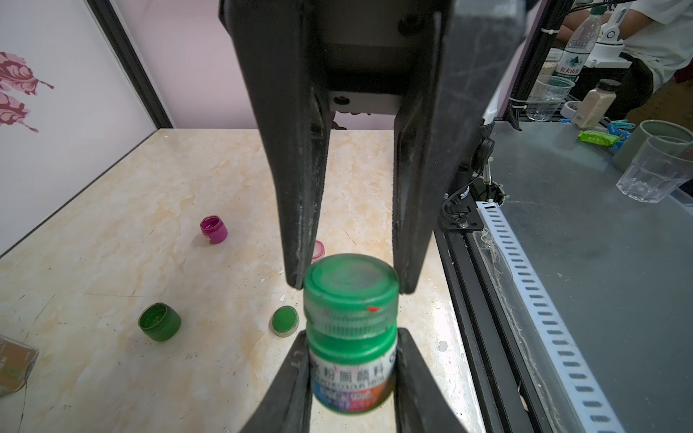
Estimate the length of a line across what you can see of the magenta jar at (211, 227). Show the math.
Actual span ≈ 4.4 cm
Endpoints: (206, 217), (220, 241)
Apparent span = √((220 - 206)² + (241 - 217)²) = 28 px
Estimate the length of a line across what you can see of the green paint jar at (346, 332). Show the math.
Actual span ≈ 3.0 cm
Endpoints: (306, 331), (396, 335)
Apparent span = √((396 - 306)² + (335 - 331)²) = 90 px
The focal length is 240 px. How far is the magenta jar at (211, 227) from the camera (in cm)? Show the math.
Distance = focal length × actual span / apparent span = 240 × 4.4 / 28 = 37.7 cm
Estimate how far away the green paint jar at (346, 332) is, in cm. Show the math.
Distance = focal length × actual span / apparent span = 240 × 3.0 / 90 = 8.0 cm
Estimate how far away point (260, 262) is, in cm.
37.6
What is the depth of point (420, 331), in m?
0.30
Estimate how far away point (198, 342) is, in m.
0.30
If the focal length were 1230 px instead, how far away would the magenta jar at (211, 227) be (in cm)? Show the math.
Distance = focal length × actual span / apparent span = 1230 × 4.4 / 28 = 193.3 cm
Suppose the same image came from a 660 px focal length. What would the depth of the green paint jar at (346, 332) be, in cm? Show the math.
Distance = focal length × actual span / apparent span = 660 × 3.0 / 90 = 22.0 cm
